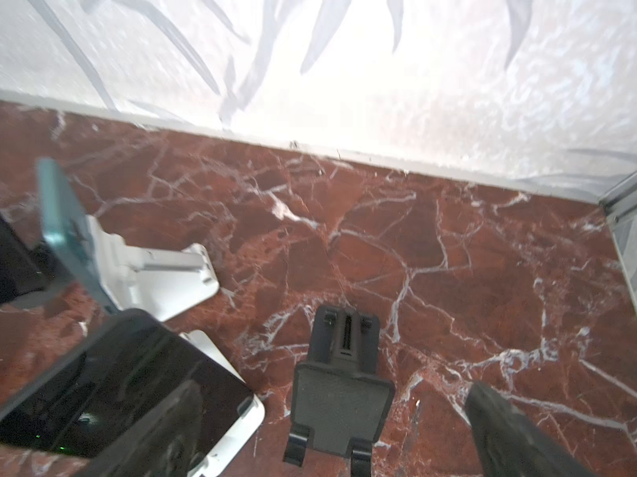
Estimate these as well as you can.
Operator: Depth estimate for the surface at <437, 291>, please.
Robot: 0.31 m.
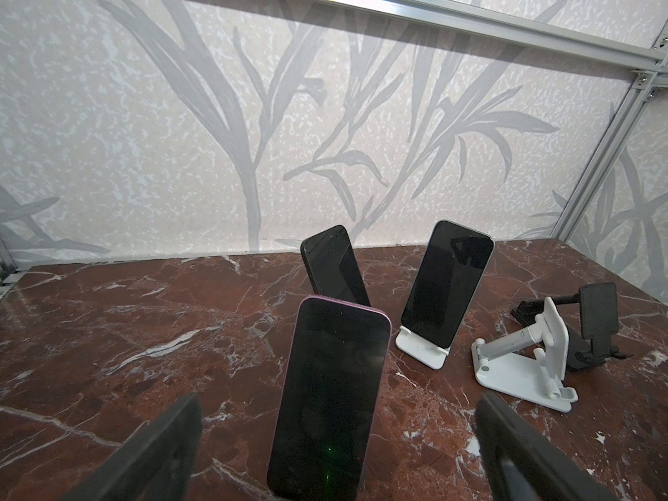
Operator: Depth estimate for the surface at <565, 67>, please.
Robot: 0.55 m.
